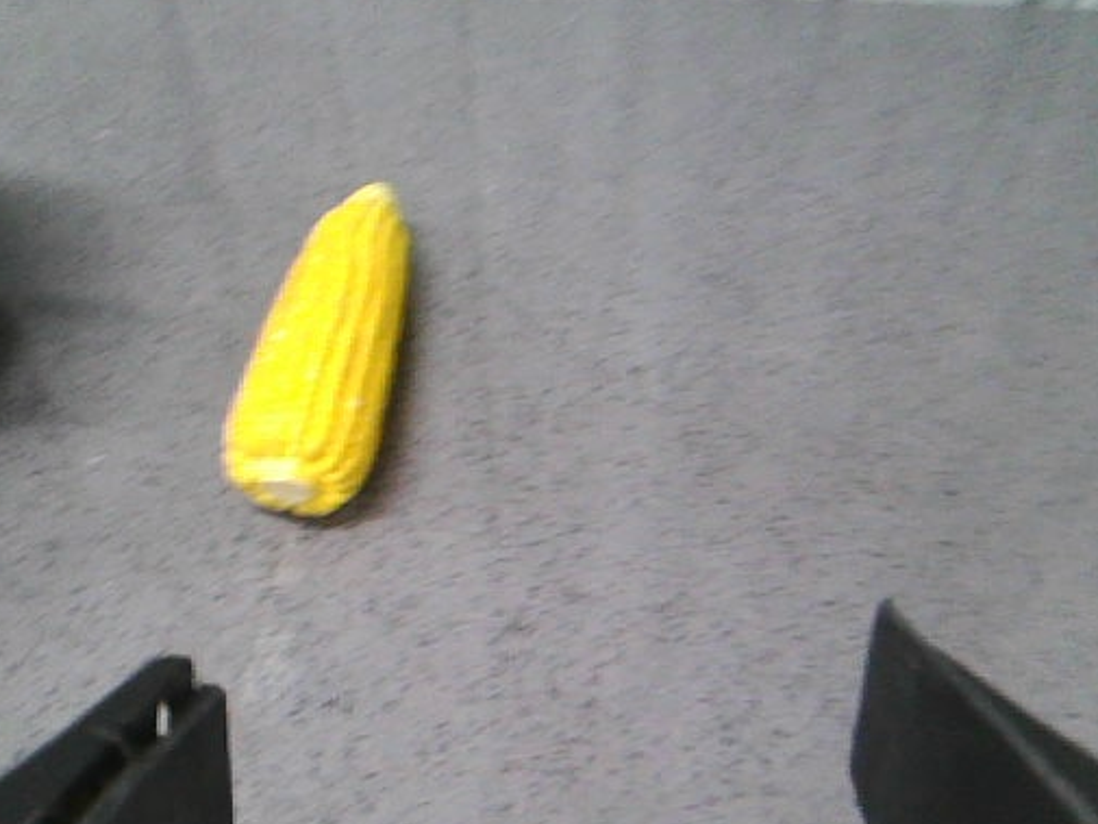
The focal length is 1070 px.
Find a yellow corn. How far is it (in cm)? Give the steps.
Position in the image: (301, 433)
Edges: (264, 325), (392, 368)
Span in the image = sqrt((392 - 264)^2 + (368 - 325)^2) = 135 px
Physical span: about 4.9 cm
Depth = focal length * physical span / span in the image = 1070 * 4.9 / 135 = 38.8 cm
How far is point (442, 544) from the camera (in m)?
0.376
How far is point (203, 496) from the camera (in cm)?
39.0
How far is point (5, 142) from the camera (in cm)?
55.6
